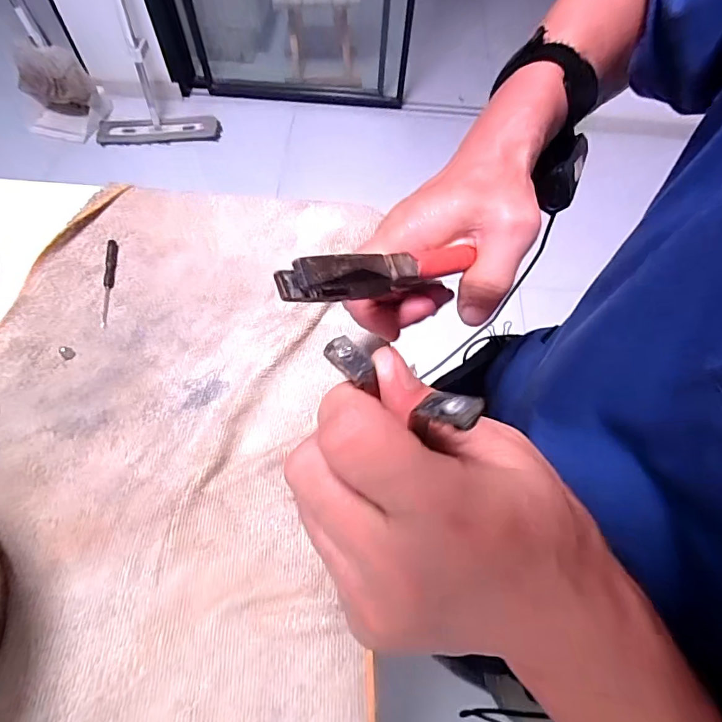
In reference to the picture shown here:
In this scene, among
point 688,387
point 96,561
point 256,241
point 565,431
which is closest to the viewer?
point 688,387

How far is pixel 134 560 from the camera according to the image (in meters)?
0.25

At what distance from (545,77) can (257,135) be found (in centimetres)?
149.9

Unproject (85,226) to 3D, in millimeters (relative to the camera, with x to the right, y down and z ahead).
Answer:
(-236, -115, 368)

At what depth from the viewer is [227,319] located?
1.088 feet

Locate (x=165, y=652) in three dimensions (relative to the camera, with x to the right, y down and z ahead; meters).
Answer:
(-0.105, 0.157, 0.231)

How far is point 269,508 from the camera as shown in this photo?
27.1 cm

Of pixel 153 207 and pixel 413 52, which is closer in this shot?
pixel 153 207

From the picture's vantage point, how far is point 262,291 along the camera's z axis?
1.131 feet

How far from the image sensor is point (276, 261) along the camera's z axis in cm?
35.8

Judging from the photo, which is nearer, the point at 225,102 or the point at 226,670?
the point at 226,670

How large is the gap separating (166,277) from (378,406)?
0.28 meters

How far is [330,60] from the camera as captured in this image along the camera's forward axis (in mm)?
1659

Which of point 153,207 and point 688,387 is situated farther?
point 153,207

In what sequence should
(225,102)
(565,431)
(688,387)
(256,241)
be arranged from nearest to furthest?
(688,387)
(565,431)
(256,241)
(225,102)

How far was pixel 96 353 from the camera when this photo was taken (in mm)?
316

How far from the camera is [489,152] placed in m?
0.25

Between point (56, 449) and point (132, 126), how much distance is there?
62.72 inches

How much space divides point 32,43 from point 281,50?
0.79m

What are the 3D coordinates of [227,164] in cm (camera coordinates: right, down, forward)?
(-48.2, -71.0, 154.9)

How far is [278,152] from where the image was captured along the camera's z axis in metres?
1.58

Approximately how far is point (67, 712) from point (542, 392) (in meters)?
0.35

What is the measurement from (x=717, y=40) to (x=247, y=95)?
1677 mm
